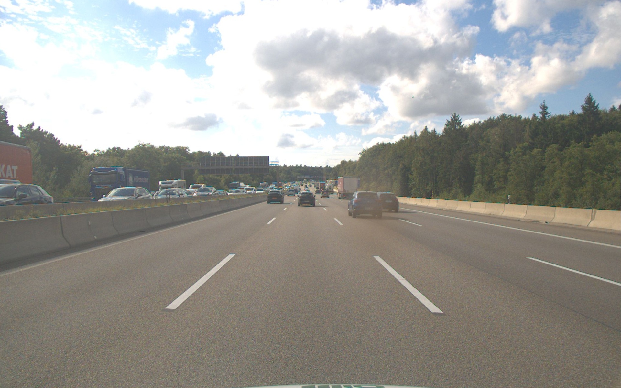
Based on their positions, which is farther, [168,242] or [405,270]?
[168,242]

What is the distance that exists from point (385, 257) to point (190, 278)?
4931 millimetres

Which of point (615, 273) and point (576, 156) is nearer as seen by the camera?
point (615, 273)

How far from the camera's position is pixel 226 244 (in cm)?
1513

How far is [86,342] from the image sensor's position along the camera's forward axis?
17.5 feet

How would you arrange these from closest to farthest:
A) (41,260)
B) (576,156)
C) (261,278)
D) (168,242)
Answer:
(261,278) < (41,260) < (168,242) < (576,156)

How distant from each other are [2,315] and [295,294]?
383 cm

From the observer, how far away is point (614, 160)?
76.3m

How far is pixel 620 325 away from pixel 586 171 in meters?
67.1

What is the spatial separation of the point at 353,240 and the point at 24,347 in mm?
12294

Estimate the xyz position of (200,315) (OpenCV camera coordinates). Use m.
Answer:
(-1.43, 1.47, 6.50)

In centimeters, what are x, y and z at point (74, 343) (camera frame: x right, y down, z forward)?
(-242, 146, 526)

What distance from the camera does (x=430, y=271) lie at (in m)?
10.2

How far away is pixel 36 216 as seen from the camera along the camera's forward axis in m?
13.0

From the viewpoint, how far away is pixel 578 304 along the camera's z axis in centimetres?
728

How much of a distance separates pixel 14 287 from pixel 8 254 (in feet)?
9.68

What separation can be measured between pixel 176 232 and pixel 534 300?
14.3 metres

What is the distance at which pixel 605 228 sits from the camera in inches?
867

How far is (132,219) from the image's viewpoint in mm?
18682

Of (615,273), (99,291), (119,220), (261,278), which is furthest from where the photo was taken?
(119,220)

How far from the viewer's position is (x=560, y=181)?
3080 inches

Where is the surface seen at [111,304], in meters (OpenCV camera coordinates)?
(-2.77, 1.46, 7.08)

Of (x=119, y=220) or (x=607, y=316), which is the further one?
(x=119, y=220)
